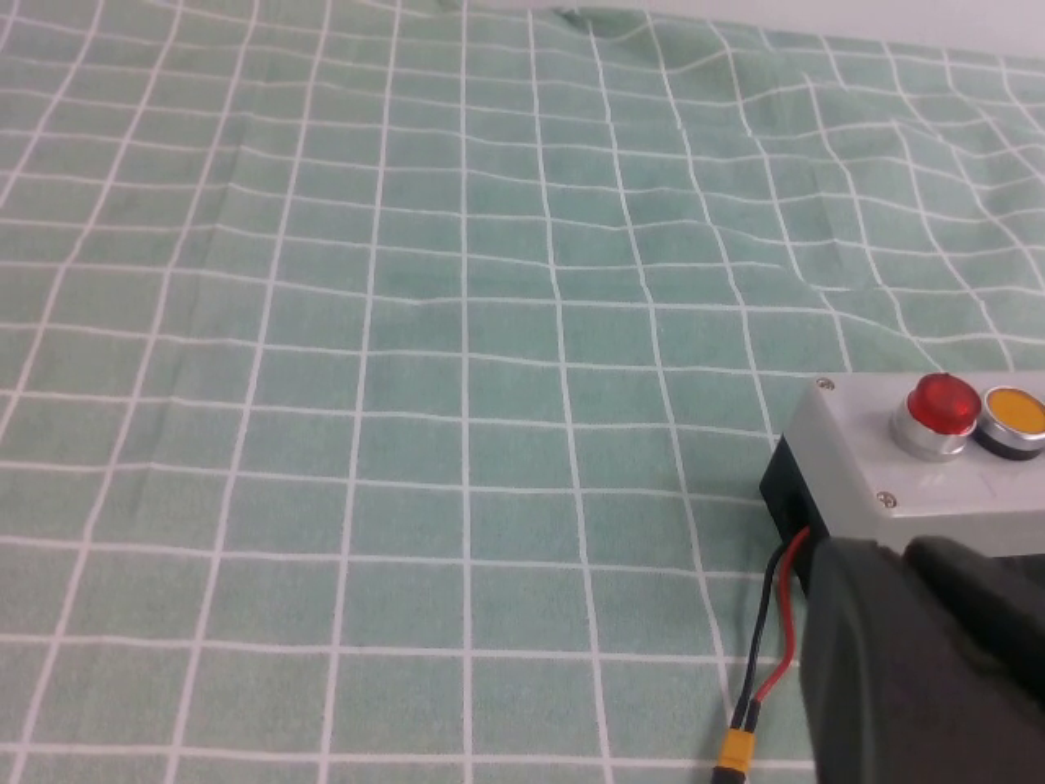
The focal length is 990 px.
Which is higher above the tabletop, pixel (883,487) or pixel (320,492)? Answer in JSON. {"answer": "pixel (883,487)"}
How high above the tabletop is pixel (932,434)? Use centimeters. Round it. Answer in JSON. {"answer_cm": 8}
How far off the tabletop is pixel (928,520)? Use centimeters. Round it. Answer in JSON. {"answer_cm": 6}
